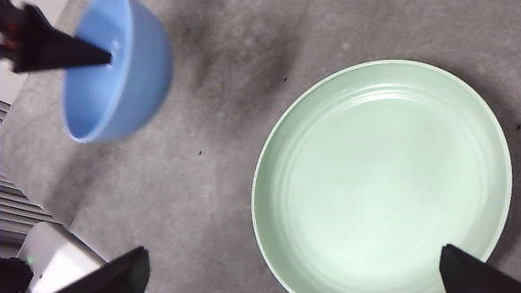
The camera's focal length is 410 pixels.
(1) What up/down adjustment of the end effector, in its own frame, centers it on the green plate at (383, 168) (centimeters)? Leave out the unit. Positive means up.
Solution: -5.0
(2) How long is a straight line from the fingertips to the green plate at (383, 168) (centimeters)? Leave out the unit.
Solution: 21.2
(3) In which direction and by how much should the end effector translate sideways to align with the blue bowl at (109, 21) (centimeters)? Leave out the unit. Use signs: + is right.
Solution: -16.7
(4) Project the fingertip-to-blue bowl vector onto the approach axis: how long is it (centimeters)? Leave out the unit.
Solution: 28.6
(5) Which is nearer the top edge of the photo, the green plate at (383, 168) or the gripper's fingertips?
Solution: the green plate at (383, 168)
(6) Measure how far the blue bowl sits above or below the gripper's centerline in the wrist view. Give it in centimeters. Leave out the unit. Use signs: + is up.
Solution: +5.6
